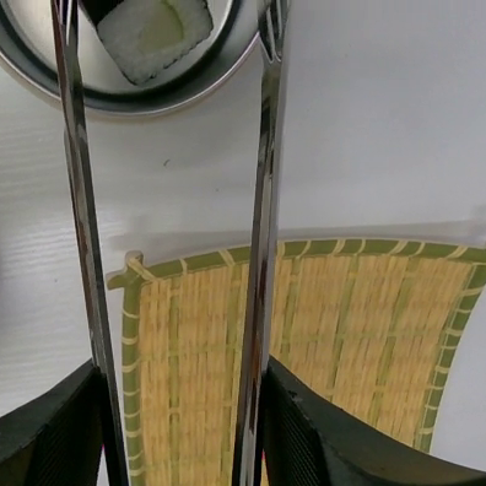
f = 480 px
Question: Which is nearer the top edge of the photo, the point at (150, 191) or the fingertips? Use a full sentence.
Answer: The point at (150, 191) is nearer the top of the photo than the fingertips.

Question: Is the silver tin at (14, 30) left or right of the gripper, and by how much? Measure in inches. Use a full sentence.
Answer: The sideways correction needed to align the end effector with the silver tin at (14, 30) is 3 in left.

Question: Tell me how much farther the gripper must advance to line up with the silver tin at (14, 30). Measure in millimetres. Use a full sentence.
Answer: Depth-wise, along the approach, the silver tin at (14, 30) lies in front of the fingers by 132 mm.

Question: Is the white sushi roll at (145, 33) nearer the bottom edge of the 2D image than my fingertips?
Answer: No.

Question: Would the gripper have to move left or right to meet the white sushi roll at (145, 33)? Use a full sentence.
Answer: To center on the white sushi roll at (145, 33), the arm must translate left.

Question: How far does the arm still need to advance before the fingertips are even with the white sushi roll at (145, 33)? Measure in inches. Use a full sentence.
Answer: To be level with the white sushi roll at (145, 33), the gripper must still advance 4 in.

